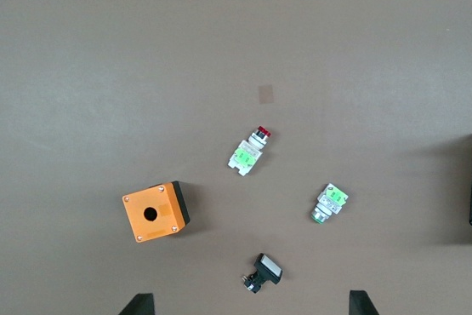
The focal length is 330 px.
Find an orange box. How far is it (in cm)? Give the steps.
Position in the image: (157, 214)
Opposite edges: (129, 220), (184, 203)
Span in the image = √((184 - 129)² + (220 - 203)²) = 58 px
Actual span ≈ 8.7 cm
Distance from the camera = focal length × actual span / span in the image = 330 × 8.7 / 58 = 49.5 cm
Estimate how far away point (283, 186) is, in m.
0.558
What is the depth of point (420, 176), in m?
0.550
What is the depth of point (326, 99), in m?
0.540
